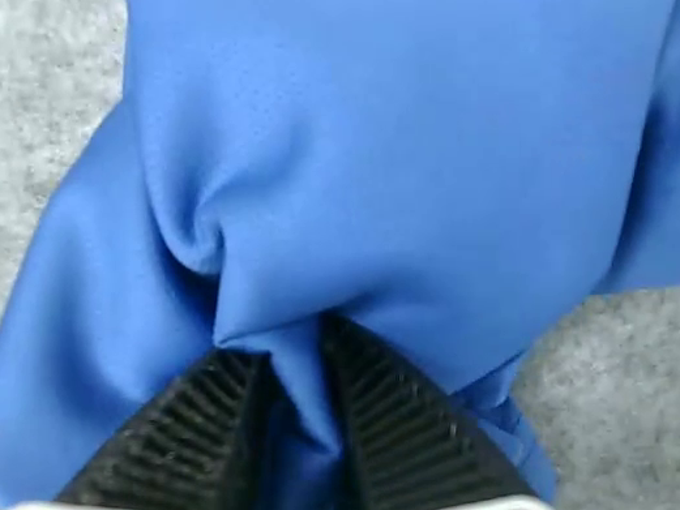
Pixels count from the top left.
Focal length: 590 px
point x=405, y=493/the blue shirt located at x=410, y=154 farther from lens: The blue shirt located at x=410, y=154
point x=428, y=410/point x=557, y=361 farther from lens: Point x=557, y=361
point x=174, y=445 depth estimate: 9 cm
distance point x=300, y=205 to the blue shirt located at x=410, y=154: 2 cm
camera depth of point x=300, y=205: 11 cm
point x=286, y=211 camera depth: 11 cm
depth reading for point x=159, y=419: 10 cm
